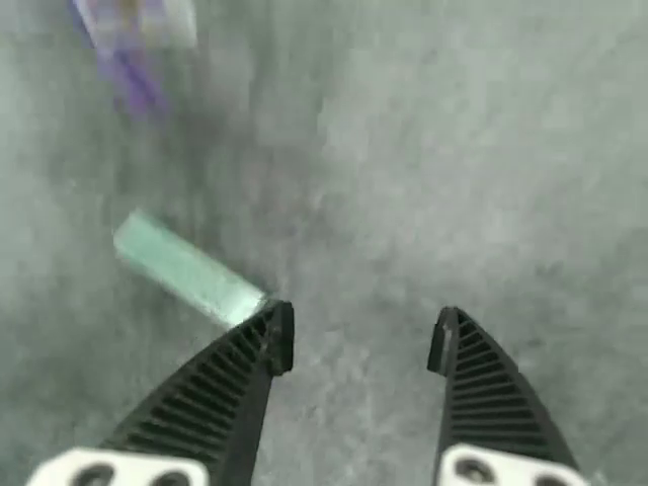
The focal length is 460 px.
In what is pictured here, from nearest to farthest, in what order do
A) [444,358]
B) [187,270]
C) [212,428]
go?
[212,428]
[444,358]
[187,270]

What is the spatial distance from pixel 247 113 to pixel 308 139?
0.029m

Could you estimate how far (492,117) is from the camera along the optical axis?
18.8 cm

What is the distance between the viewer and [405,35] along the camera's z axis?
0.652ft

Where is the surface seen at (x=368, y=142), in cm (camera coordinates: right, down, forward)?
(1.4, -4.2, 18.9)

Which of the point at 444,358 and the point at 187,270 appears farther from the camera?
the point at 187,270

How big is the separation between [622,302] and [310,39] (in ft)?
0.542

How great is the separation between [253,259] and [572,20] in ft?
0.554

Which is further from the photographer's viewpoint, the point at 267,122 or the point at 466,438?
the point at 267,122

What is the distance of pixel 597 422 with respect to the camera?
0.166 meters

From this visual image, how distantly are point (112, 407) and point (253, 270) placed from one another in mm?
75

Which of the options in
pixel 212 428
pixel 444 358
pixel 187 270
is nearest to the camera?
pixel 212 428

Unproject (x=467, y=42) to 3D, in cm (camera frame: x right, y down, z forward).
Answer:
(5.7, -8.6, 19.6)

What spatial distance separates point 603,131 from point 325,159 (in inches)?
4.44

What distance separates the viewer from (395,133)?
190 mm

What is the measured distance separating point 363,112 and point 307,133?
2.5 centimetres

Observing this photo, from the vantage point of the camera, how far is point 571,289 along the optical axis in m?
0.174

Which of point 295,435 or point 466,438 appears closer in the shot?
point 466,438

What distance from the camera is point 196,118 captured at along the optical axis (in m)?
0.196

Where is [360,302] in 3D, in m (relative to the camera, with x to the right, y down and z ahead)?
(0.011, 0.023, 0.178)

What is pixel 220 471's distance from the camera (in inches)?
2.95

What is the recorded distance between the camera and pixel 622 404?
0.166 metres

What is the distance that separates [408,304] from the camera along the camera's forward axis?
17.6cm
